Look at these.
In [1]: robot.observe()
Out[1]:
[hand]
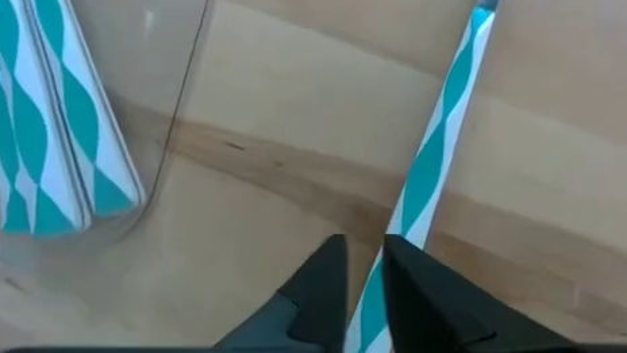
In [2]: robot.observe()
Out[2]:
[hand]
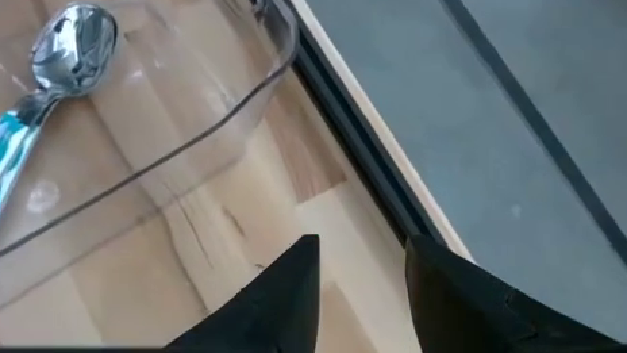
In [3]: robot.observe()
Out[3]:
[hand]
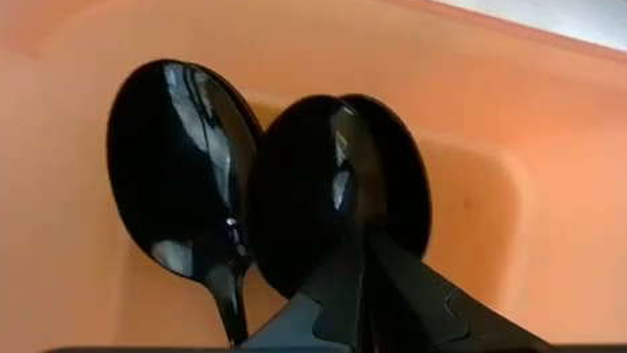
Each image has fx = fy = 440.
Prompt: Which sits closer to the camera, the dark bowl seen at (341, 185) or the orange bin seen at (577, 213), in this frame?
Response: The dark bowl is nearer.

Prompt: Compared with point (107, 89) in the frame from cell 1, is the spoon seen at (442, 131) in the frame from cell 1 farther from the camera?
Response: No

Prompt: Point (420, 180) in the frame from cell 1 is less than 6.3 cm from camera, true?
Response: No

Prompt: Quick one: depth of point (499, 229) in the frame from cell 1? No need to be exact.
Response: 13 cm, roughly.

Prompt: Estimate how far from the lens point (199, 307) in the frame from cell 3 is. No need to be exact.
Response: Somewhere near 12 cm.

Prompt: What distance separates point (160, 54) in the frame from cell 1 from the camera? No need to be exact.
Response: It's about 16 cm away.

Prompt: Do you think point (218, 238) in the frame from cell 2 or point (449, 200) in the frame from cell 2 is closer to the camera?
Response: Point (218, 238) in the frame from cell 2 is nearer.

